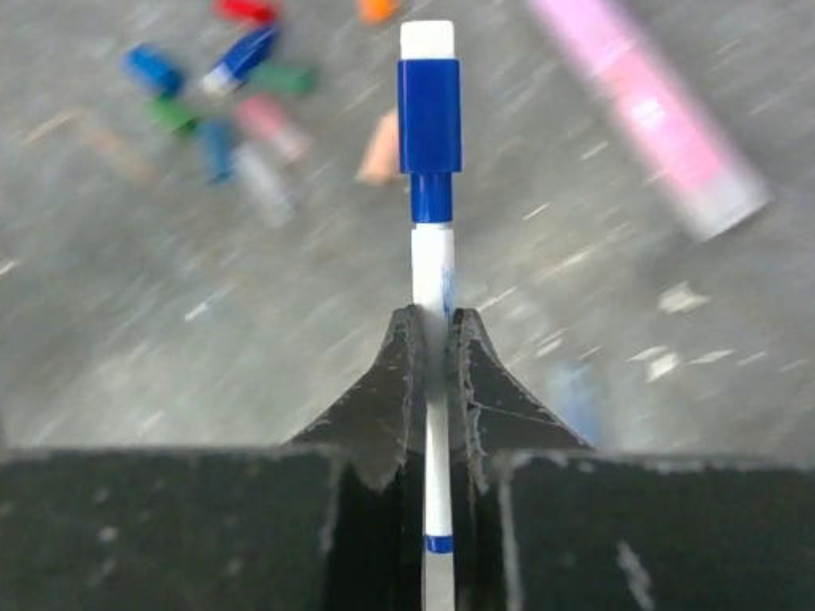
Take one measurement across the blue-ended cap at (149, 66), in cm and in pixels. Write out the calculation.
Physical span ≈ 3.5 cm
Edge pixels: (131, 50), (179, 93)
Apparent span = √((179 - 131)² + (93 - 50)²) = 64 px
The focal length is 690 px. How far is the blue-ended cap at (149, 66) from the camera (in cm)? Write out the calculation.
Depth = focal length × physical span / apparent span = 690 × 3.5 / 64 = 37.7 cm
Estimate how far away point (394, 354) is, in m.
0.112
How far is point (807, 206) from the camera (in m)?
0.233
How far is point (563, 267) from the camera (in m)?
0.266
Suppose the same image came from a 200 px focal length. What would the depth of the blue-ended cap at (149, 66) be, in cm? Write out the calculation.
Depth = focal length × physical span / apparent span = 200 × 3.5 / 64 = 10.9 cm
